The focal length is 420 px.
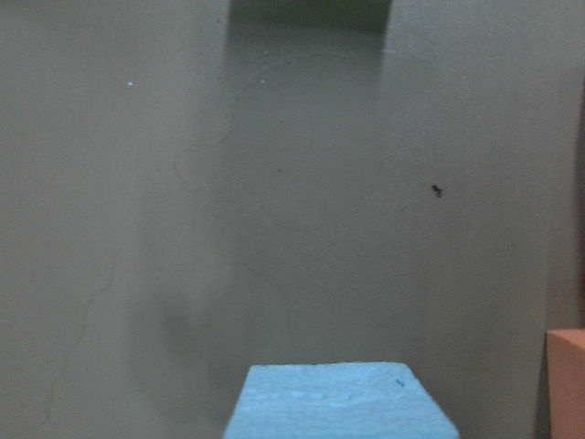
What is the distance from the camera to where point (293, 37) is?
16.6cm

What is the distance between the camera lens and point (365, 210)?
0.536 ft

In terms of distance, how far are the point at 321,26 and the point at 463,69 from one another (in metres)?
0.058

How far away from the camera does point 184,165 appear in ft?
0.543

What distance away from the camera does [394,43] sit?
16.5 cm

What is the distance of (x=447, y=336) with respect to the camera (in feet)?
0.528

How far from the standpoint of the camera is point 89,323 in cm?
16.4

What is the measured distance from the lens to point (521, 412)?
159 millimetres

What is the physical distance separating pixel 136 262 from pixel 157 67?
3.06 inches

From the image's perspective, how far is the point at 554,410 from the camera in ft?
0.508

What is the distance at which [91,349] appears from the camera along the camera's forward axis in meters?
0.164

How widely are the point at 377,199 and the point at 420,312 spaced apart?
4.6cm

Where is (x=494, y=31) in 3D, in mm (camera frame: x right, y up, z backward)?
(79, 73, -164)

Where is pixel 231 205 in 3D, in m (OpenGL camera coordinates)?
(-0.024, 0.005, -0.165)

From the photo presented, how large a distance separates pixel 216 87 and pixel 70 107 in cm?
5.8

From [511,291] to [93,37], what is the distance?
0.628 feet

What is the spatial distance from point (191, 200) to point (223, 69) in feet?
0.175

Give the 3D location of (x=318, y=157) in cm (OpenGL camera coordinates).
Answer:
(1.0, 2.4, -16.5)
